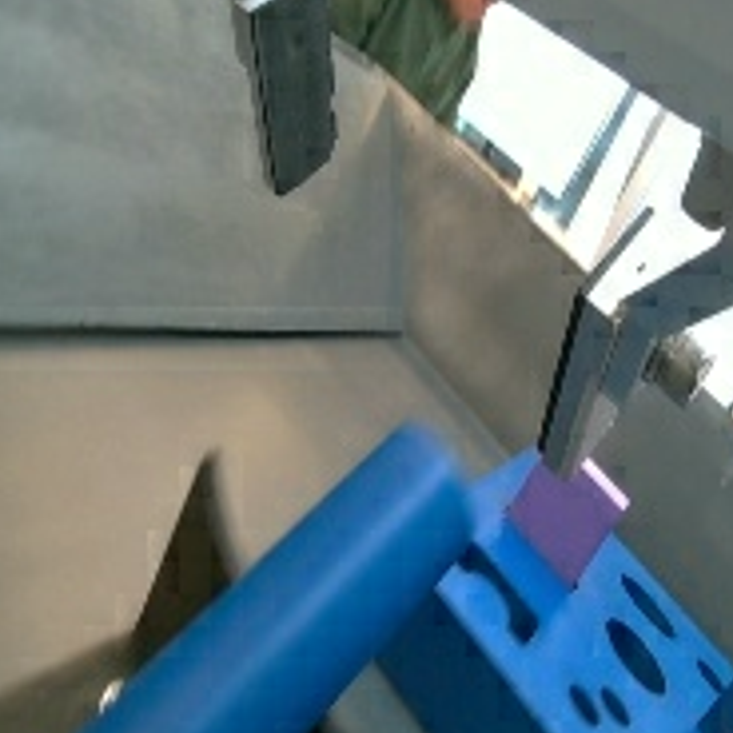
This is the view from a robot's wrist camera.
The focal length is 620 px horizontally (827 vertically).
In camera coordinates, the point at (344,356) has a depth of 0.541 m.
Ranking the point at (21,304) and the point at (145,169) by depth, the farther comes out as the point at (145,169).
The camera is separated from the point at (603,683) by 0.317 m.
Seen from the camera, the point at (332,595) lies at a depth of 0.176 m.
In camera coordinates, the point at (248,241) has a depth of 0.472 m.
